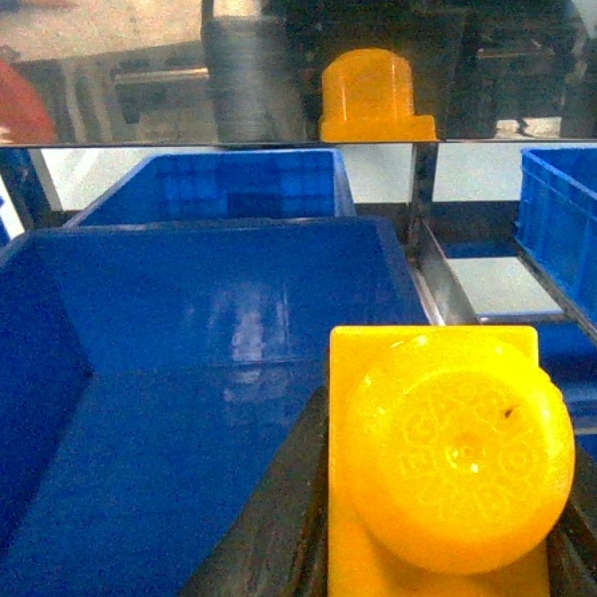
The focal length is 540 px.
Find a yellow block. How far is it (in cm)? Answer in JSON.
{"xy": [452, 440], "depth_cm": 6.4}
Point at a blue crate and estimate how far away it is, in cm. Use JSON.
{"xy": [267, 183], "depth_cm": 94.2}
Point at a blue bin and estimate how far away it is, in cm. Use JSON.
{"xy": [122, 375], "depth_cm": 58.6}
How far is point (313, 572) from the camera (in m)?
0.071
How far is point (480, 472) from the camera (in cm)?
6.3
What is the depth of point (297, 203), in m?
0.964
